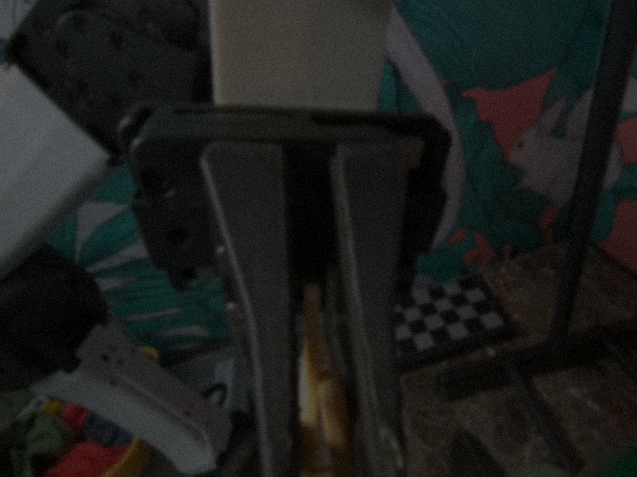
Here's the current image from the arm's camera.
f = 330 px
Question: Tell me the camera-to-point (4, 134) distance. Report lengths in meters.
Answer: 0.183 meters

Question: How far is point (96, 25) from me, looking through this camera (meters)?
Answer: 0.148 meters

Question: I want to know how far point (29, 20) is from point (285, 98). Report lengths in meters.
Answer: 0.112 meters

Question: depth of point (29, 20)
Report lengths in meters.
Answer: 0.150 meters

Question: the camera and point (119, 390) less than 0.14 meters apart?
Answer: no

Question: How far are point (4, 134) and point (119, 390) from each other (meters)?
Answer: 0.227 meters

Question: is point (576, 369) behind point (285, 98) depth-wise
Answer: yes

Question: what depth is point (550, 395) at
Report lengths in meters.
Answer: 0.452 meters

